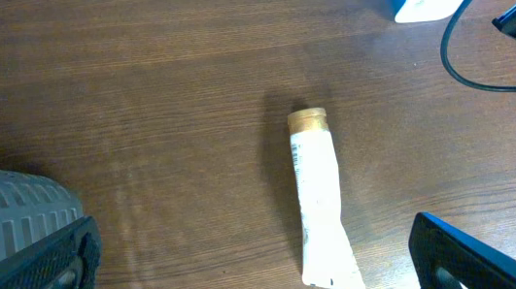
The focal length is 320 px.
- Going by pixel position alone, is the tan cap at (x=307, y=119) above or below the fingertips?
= above
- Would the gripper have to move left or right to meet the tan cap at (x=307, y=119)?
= right
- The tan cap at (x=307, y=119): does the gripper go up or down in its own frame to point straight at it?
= down
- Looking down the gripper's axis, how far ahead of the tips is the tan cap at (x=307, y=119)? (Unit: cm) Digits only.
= 27.4
